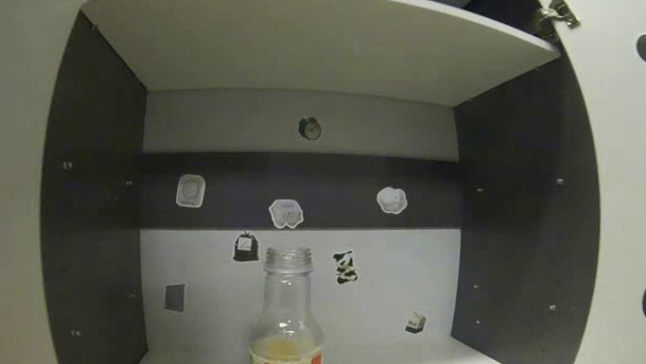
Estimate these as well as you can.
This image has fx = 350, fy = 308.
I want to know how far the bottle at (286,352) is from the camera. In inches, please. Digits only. 8.8
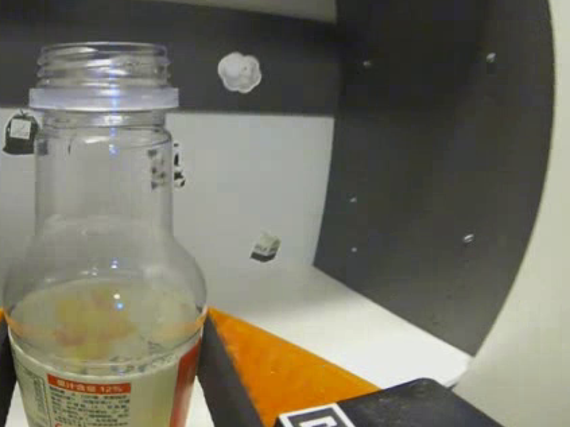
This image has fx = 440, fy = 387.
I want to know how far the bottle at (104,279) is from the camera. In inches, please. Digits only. 4.0
